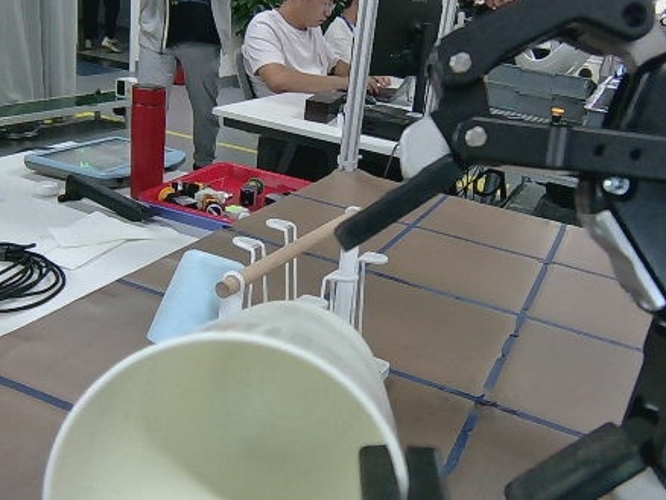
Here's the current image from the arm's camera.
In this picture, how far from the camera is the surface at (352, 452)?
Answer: About 212 mm.
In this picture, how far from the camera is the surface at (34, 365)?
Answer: About 710 mm.
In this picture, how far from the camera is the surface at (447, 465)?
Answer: About 645 mm.
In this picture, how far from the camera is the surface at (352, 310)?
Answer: About 721 mm.
